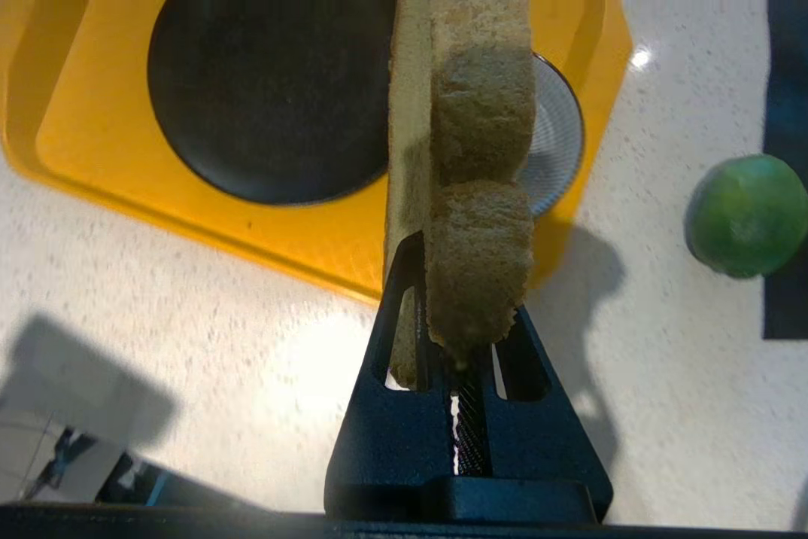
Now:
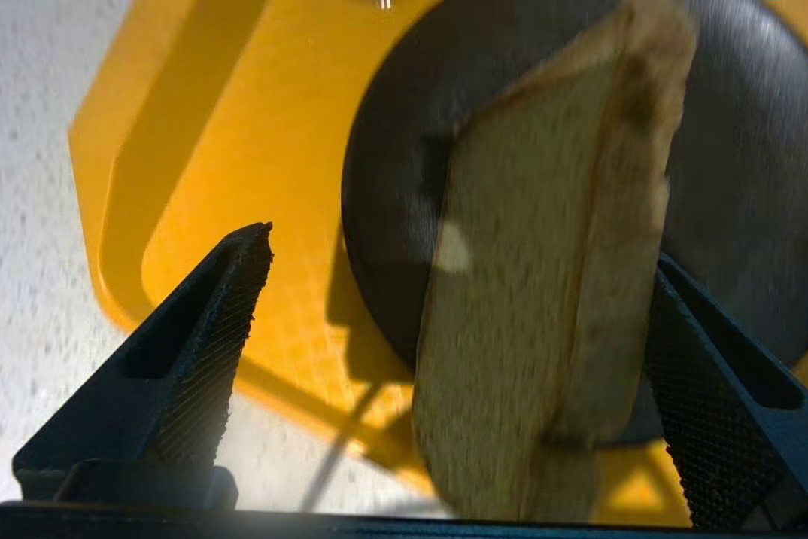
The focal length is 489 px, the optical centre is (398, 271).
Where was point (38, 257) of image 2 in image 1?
out of view
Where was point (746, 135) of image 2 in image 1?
[376, 22]
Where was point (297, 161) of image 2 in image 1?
[128, 68]
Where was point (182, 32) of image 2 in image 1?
out of view
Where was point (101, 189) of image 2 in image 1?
[1, 89]
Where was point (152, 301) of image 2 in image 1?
[46, 165]
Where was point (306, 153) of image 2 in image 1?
[133, 63]
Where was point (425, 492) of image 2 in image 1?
[224, 254]
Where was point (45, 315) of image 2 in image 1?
out of view
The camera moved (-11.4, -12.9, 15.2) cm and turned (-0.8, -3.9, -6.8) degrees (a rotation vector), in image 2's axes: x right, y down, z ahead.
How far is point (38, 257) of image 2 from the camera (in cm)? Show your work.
Match in image 1: out of view, so can't triangulate
Depth ≈ 23.4 cm
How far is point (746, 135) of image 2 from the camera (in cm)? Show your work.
Match in image 1: (376, 22)
Lens distortion: small
Corrected for the turn = (376, 22) rotated by (0.8, 3.9, 6.8) degrees = (439, 14)
Shift in x = 439 − 746 = -307 px
Pixels from centre = 439 − 398 = 41 px
Depth = (focal length × move right − pixels from centre × move ahead) ÷ shift = (489 × (-11.4) − 41 × 15.2) ÷ (-307) = (-5574.6 − 623.2) ÷ (-307) = -6197.8 ÷ (-307) = 20.2 cm
